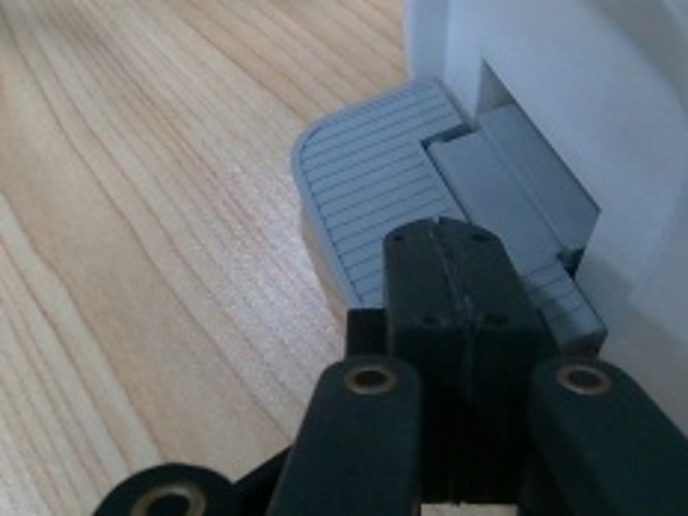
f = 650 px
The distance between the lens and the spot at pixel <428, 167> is 12.0 centimeters.
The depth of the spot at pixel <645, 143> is 7.8 centimeters.
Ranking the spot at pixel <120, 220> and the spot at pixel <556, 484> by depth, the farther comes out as the spot at pixel <120, 220>.
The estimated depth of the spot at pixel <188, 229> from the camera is 14.3 centimeters.
